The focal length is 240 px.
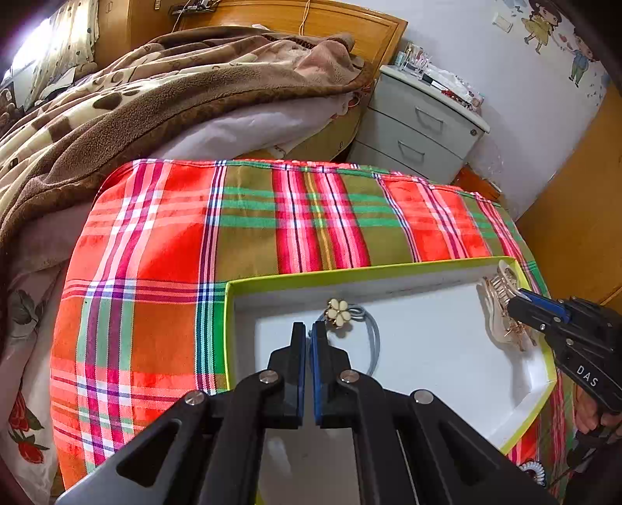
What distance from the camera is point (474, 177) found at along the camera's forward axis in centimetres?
82.4

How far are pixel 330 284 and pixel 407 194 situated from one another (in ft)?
0.54

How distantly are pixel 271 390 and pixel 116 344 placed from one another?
10.3 centimetres

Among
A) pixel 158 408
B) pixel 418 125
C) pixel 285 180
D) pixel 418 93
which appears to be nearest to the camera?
pixel 158 408

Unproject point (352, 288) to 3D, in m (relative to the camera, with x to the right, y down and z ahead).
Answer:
(0.027, 0.013, 0.141)

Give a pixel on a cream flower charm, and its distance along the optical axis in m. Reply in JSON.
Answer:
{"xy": [338, 313], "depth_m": 0.131}

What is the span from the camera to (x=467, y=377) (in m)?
0.14

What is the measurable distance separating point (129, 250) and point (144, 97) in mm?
274

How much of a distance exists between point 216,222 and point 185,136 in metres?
0.21

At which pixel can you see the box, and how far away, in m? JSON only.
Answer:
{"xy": [366, 272], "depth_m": 0.134}

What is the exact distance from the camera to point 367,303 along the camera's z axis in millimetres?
153

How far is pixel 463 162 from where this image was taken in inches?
24.99

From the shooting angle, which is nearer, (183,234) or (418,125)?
(183,234)

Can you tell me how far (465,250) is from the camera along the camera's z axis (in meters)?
0.21

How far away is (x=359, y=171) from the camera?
0.768ft

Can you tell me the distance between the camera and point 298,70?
1.699 feet

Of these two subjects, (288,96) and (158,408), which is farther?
(288,96)

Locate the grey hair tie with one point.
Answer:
(364, 334)

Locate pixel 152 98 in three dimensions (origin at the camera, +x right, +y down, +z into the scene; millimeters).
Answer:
(-225, -246, 226)

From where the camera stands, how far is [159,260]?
5.25 inches
